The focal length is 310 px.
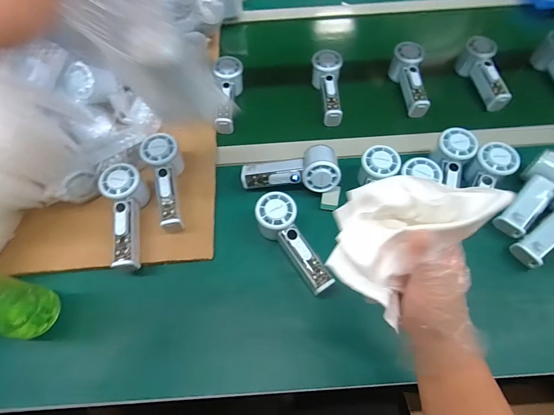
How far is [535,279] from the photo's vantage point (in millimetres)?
430

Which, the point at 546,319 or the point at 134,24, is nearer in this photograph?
the point at 546,319

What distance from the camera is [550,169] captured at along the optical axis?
0.469 m

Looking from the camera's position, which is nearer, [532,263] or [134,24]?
[532,263]

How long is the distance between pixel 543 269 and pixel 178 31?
0.765 metres

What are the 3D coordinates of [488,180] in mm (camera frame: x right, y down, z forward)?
(311, -40, 462)

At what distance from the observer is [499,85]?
1.880ft

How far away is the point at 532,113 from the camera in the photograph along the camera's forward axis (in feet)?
2.208

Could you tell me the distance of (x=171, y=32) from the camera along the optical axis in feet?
2.157

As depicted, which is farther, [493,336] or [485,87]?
[485,87]

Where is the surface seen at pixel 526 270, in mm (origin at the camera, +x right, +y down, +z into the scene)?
(352, 89, 443)

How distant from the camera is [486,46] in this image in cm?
59.9

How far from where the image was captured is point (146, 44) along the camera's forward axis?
0.650 meters

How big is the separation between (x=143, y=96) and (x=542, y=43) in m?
0.832

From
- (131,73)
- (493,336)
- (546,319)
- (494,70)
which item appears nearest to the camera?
(546,319)

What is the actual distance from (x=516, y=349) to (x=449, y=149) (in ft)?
0.987

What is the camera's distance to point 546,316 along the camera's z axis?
41.8 centimetres

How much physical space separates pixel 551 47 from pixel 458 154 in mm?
378

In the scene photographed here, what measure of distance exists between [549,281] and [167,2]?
0.800 metres

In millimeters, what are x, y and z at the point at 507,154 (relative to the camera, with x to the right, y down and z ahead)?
(343, -79, 469)

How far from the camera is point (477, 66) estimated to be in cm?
60.8

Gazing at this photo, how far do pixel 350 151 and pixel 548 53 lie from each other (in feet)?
1.378

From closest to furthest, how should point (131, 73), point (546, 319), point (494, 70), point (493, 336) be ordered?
point (546, 319) < point (493, 336) < point (494, 70) < point (131, 73)
